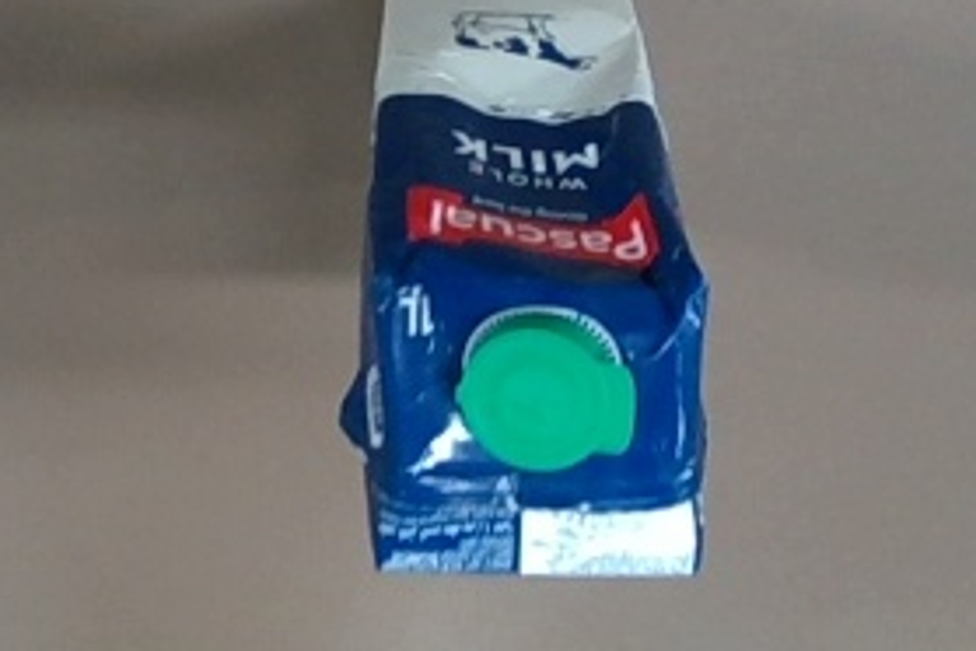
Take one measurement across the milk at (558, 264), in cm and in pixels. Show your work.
Physical size ~ 6.8 cm
Edge pixels: (365, 264), (697, 264)
Apparent size = 697 - 365 = 332 px
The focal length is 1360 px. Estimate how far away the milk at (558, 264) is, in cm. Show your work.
Distance from the camera = focal length * physical size / apparent size = 1360 * 6.8 / 332 = 27.9 cm
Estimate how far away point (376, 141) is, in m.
0.329
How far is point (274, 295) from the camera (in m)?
0.494
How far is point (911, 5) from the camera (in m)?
0.437
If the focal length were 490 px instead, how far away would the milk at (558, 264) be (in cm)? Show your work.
Distance from the camera = focal length * physical size / apparent size = 490 * 6.8 / 332 = 10.0 cm
